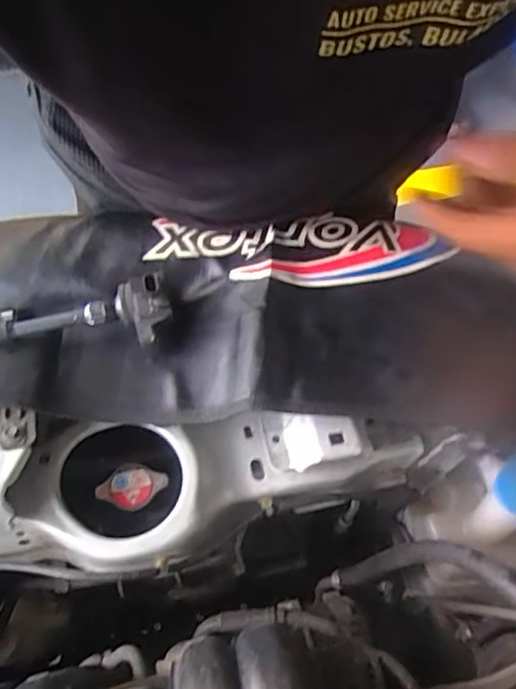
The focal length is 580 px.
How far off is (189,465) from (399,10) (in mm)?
353

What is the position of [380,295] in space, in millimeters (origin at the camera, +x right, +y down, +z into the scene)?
(102, -39, 503)

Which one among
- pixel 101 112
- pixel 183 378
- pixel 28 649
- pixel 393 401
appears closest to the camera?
pixel 101 112

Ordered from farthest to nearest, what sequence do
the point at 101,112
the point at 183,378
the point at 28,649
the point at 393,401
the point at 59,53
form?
the point at 28,649 → the point at 183,378 → the point at 393,401 → the point at 101,112 → the point at 59,53

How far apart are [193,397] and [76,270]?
0.527 feet

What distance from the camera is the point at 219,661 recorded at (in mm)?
379

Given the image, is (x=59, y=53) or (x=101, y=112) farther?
(x=101, y=112)

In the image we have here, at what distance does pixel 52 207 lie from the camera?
2.020 metres

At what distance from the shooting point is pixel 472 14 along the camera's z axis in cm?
26.0

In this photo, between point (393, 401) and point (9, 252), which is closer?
point (393, 401)

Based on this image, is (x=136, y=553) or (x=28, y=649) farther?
(x=28, y=649)

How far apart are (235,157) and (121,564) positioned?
1.055ft

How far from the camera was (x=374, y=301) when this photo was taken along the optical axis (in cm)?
50.0

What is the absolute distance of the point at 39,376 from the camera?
1.620 ft

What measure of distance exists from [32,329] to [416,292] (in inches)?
12.95

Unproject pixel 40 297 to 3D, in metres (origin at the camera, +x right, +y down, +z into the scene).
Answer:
(-0.197, -0.041, 0.529)

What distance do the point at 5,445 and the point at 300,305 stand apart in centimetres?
26.6

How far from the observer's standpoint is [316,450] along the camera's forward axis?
0.477 metres

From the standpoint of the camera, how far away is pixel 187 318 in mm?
529

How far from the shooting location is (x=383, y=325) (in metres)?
0.488

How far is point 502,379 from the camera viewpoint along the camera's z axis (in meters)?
0.462

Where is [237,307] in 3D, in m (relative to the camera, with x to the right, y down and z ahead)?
(-0.018, -0.030, 0.508)

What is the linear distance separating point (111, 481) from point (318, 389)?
0.678 ft
